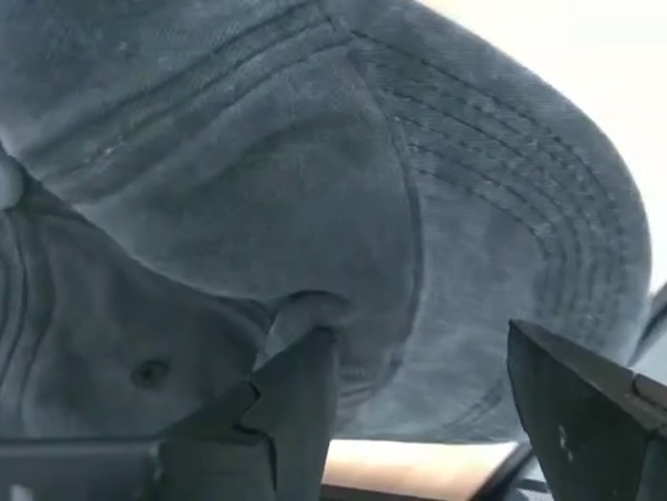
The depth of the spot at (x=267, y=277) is 4.4 inches.
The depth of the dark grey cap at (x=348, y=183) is 4.1 inches.
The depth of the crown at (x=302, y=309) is 4.4 inches.
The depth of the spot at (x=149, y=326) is 4.6 inches.
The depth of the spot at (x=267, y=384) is 2.9 inches.
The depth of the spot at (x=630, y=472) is 2.2 inches.
